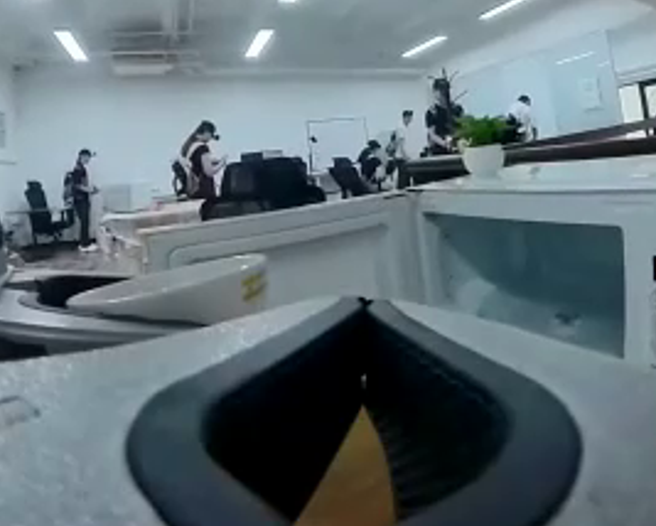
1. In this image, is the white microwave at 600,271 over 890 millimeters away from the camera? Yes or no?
no
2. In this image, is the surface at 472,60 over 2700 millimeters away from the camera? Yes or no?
yes
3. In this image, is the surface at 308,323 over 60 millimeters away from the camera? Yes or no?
yes
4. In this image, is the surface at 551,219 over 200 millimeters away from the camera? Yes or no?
yes
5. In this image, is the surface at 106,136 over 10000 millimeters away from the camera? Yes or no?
no
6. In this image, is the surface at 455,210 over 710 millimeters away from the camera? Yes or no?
no
